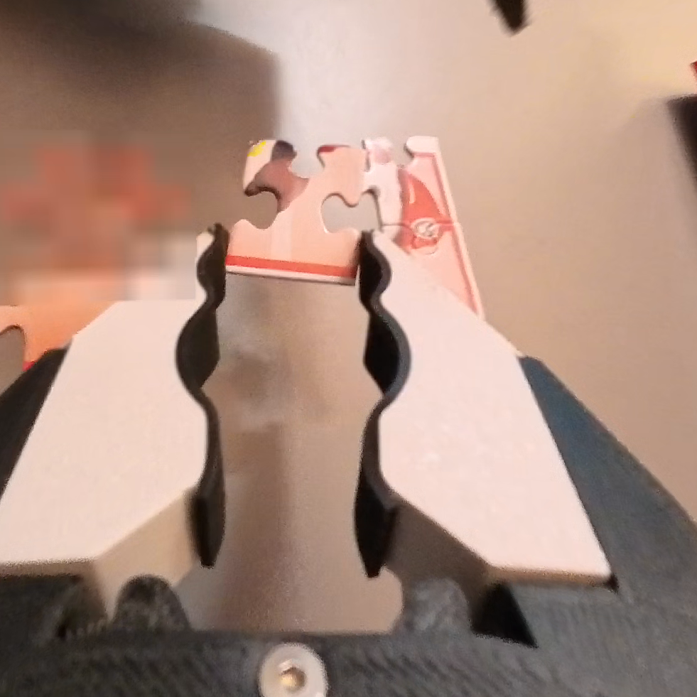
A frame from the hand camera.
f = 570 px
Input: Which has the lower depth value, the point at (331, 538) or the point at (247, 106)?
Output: point at (331, 538)
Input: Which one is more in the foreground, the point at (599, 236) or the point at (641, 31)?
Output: point at (599, 236)
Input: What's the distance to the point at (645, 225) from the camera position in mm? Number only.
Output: 261
